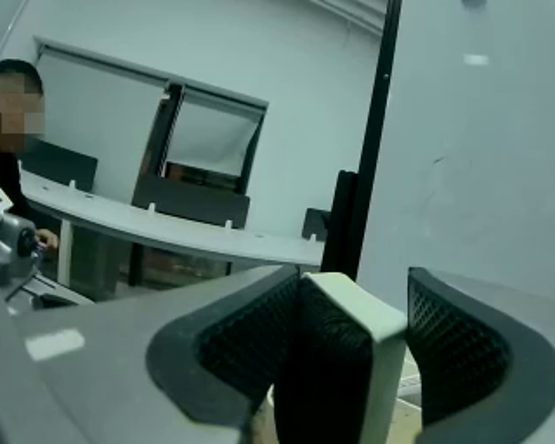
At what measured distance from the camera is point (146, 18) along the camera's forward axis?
1721 millimetres

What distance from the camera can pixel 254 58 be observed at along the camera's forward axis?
6.224 ft

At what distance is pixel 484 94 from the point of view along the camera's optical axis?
0.524 ft

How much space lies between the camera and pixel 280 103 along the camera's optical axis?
2001 mm

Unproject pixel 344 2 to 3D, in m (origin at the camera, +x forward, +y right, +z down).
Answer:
(1.602, 0.450, -1.773)

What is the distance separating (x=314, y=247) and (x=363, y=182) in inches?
69.18

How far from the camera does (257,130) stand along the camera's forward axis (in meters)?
2.147

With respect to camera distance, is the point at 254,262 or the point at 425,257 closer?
the point at 425,257

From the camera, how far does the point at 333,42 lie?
1.927 meters

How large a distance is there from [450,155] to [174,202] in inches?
79.01

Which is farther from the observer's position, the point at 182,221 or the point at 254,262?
the point at 182,221

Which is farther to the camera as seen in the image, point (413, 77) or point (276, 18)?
point (276, 18)

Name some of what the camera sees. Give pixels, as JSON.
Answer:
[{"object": "block-shaped felt eraser", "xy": [335, 394]}]

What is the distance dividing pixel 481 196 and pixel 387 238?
0.309 ft

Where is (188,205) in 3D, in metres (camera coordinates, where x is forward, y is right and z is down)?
(1.993, -0.655, -0.104)

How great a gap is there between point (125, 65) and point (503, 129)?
246.7 cm

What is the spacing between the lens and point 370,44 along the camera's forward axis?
1967mm

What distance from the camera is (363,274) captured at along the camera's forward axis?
255 mm
